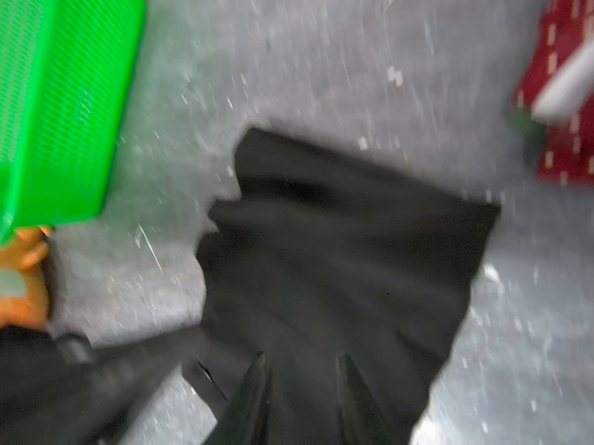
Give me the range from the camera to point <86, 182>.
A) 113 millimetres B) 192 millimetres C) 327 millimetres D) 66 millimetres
C)
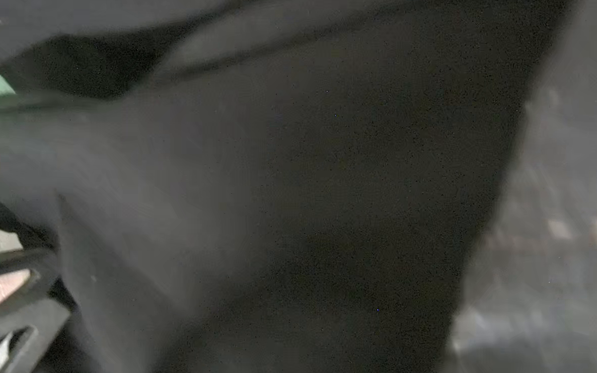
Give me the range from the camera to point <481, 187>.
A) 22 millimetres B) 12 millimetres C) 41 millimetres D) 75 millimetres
D)
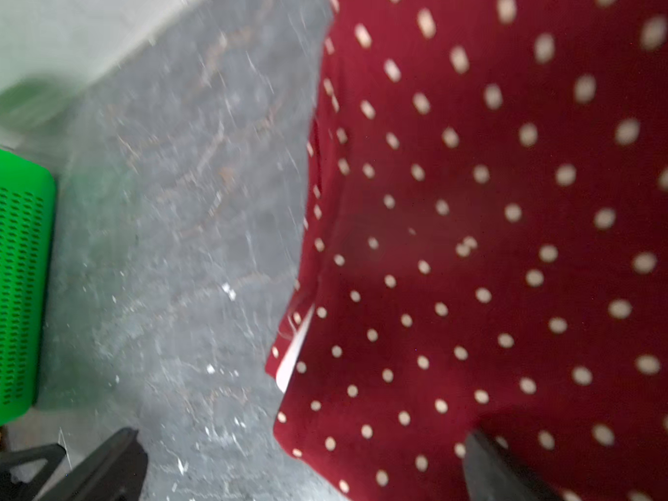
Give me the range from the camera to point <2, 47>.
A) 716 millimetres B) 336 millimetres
B)
